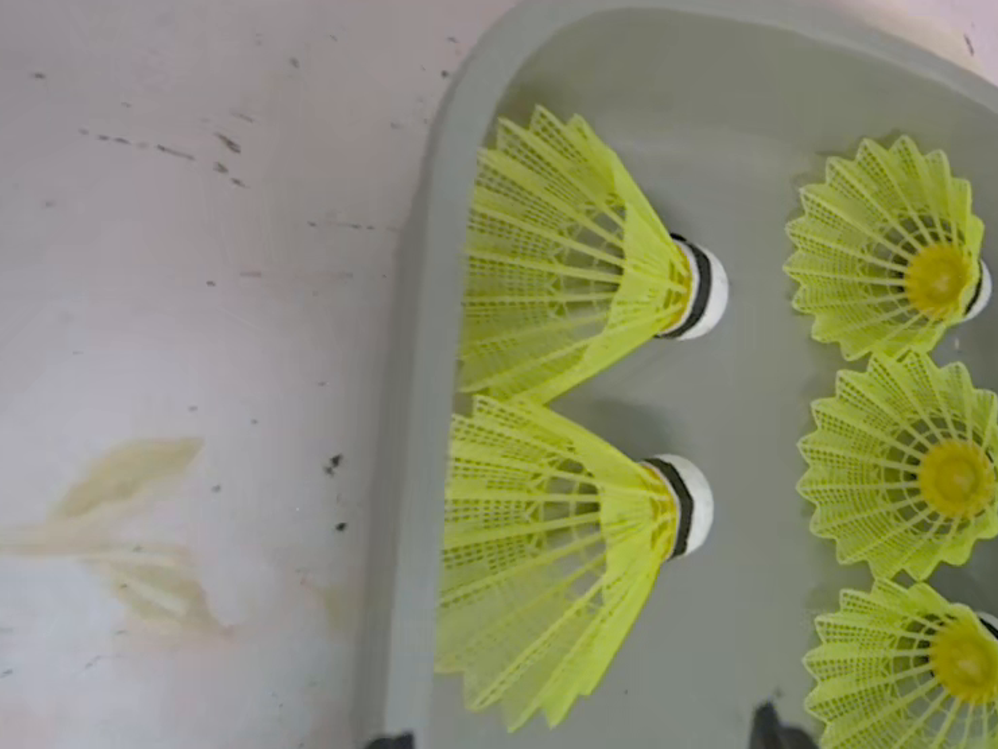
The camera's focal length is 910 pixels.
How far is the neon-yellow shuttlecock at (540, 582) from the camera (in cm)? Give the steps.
Real span ≈ 5.8 cm
Endpoints: (495, 706), (595, 437)
Span in the image = sqrt((595 - 495)^2 + (706 - 437)^2) = 287 px
Depth = focal length * real span / span in the image = 910 * 5.8 / 287 = 18.4 cm
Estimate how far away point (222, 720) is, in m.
0.193
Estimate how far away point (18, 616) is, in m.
0.176
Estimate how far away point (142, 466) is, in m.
0.191
